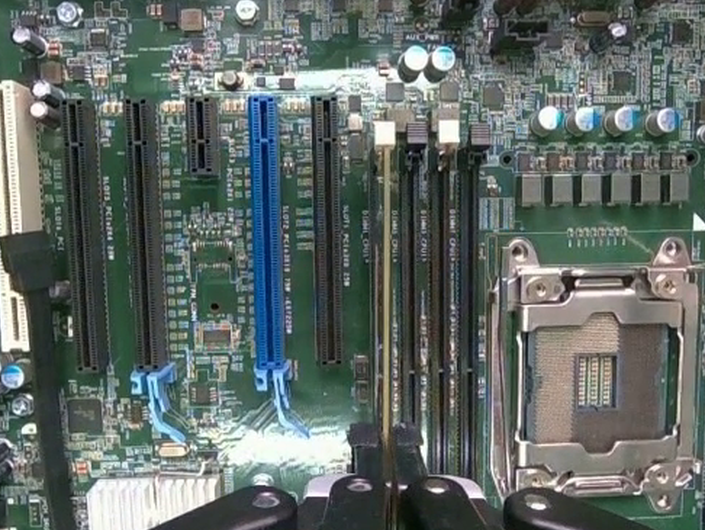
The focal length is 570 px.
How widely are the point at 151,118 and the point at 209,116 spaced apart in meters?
0.020

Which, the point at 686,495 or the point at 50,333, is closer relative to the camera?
the point at 50,333

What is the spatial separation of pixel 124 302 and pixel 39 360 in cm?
3.2

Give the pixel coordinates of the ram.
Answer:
(386,352)

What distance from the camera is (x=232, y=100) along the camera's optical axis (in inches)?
7.64

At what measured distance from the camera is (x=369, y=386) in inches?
8.01

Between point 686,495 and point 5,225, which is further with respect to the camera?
point 686,495

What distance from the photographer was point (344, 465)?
205mm

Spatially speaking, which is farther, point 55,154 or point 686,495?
point 686,495

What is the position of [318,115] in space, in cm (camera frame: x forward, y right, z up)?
(18.9, -1.1, 4.9)

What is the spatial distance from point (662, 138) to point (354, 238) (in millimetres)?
115

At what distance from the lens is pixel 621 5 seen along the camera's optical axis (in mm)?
199

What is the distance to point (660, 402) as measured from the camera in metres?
0.208

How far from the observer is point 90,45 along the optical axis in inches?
7.47

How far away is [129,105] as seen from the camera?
0.606 ft

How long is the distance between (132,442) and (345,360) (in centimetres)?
8.2

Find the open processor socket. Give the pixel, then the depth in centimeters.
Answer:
(594, 379), 20.5 centimeters

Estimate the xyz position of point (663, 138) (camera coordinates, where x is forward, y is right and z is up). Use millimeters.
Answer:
(203, 110, 45)

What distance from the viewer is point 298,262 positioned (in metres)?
0.199
